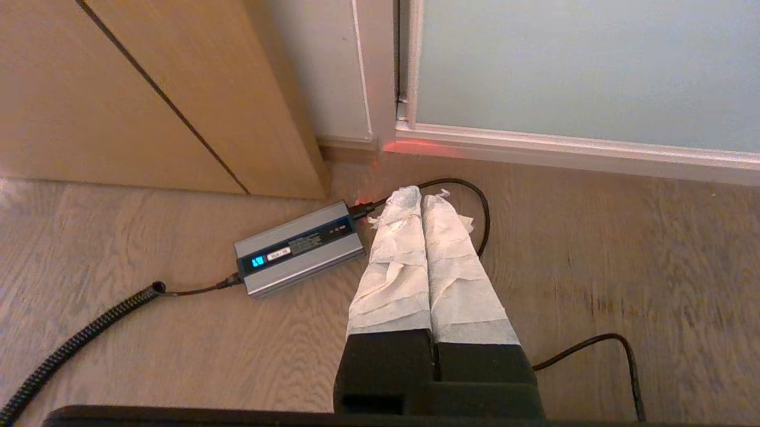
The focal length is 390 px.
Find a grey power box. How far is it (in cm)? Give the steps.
Pixel: (294, 251)
Opposite edges: (239, 273), (354, 227)
Span in pixels = sqrt((354 - 239)^2 + (273 - 227)^2) = 124 px
Real span: about 22.2 cm
Distance = focal length * real span / span in pixels = 390 * 22.2 / 124 = 69.8 cm
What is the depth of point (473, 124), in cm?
74.6
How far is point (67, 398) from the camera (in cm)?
67.9
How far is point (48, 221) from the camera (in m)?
0.805
